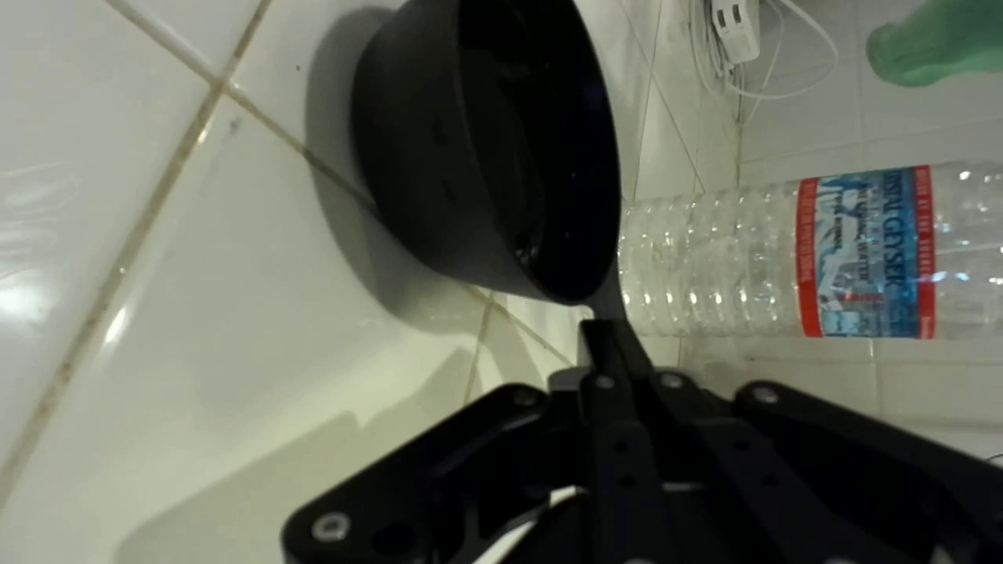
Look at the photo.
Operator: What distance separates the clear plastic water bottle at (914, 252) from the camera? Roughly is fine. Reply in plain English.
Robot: Measured from the camera, the clear plastic water bottle at (914, 252) is 19 cm away.
